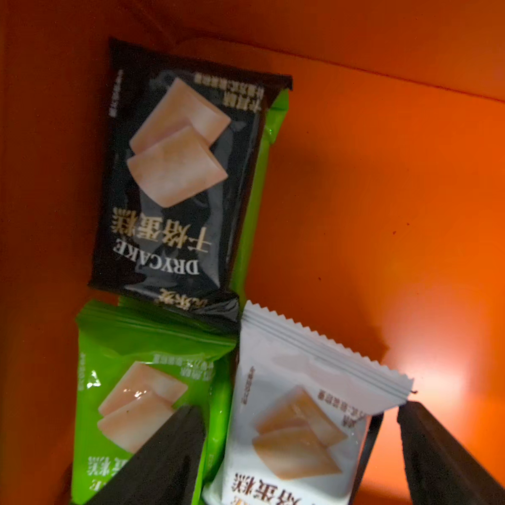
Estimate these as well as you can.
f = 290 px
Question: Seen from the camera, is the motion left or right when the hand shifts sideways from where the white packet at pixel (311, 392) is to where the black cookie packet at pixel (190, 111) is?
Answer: left

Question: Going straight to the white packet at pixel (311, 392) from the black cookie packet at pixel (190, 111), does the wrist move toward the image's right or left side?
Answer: right

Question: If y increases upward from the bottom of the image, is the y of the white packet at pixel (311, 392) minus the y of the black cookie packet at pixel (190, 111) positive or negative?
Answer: negative

